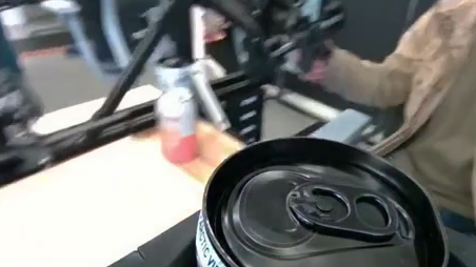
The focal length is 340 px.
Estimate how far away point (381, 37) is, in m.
2.08
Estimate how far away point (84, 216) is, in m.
0.32
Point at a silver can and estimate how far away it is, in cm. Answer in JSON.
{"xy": [319, 249], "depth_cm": 7.5}
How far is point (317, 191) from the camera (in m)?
0.09
